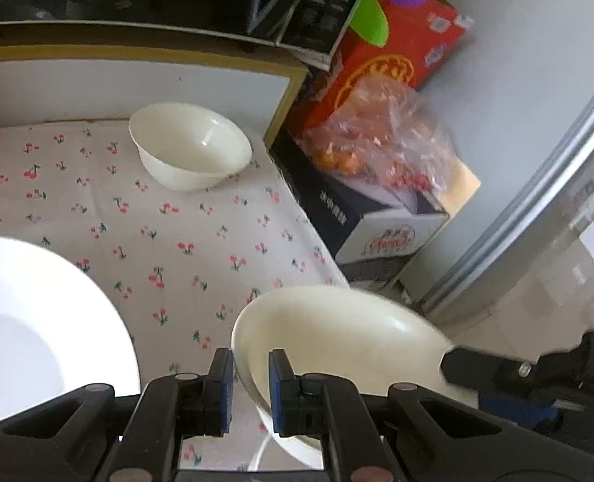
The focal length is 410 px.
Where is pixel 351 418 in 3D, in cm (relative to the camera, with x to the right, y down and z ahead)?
(1.2, 3.7, 7.9)

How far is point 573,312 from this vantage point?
52.92 inches

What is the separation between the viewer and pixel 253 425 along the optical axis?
23.3 cm

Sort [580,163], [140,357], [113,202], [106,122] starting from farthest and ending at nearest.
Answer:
[580,163], [106,122], [113,202], [140,357]

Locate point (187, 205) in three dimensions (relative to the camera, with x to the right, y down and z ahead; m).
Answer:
(-0.093, -0.031, 0.342)

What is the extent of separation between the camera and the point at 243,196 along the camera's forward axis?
1.245 feet

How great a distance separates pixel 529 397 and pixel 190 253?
25.1 centimetres

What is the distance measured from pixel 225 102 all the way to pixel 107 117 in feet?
0.461

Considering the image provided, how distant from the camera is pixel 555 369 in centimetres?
12.5

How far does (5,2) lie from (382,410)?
13.57 inches

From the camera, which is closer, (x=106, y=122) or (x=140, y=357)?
(x=140, y=357)

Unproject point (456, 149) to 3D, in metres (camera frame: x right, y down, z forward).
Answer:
(0.307, -0.175, 0.726)

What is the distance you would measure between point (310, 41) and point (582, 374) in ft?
1.276

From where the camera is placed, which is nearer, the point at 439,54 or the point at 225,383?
the point at 225,383

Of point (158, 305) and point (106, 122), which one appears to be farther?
point (106, 122)

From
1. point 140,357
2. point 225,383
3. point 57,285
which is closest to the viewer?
point 225,383

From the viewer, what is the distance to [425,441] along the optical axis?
2.71 inches

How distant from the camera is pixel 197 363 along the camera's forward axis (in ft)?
0.806

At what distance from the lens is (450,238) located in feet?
2.501

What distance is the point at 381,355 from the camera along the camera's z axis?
0.625 ft

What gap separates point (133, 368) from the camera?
0.585 feet

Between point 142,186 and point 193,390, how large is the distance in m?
0.271

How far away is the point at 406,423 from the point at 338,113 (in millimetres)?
622
